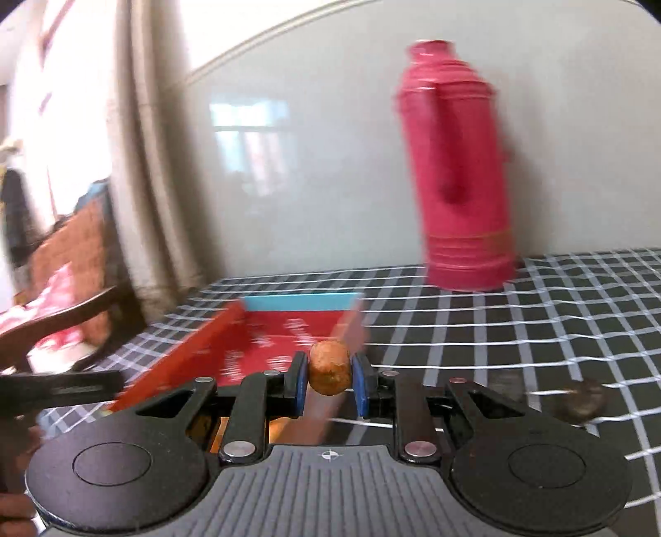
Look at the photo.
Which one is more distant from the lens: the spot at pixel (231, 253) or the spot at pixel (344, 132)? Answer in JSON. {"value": "spot at pixel (231, 253)"}
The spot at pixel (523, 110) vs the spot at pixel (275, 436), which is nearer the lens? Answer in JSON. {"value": "spot at pixel (275, 436)"}
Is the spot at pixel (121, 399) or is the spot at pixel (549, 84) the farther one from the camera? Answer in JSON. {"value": "spot at pixel (549, 84)"}
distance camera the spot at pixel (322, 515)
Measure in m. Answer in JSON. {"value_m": 0.040}
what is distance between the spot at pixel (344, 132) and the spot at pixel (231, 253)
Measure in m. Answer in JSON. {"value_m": 0.391}
